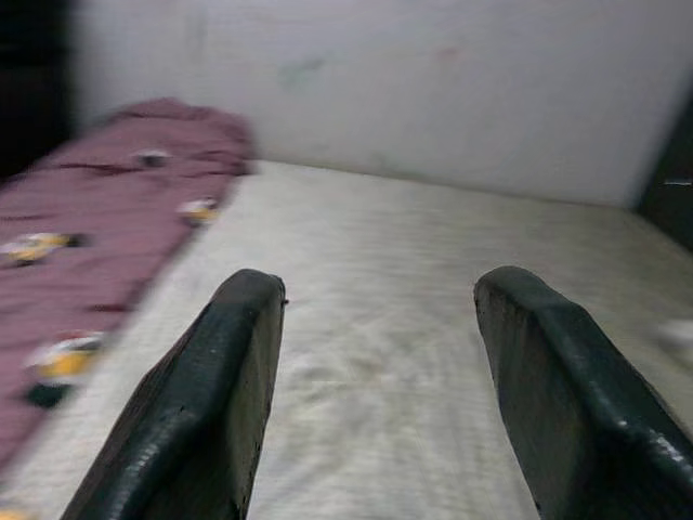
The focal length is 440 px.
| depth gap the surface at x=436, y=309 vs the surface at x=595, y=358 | 0.742m. |
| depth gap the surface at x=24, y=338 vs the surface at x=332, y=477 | 0.100m. |
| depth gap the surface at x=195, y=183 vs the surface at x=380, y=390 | 0.466m. |
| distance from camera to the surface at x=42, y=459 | 0.480m. |
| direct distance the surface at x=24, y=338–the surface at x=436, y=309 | 0.638m. |
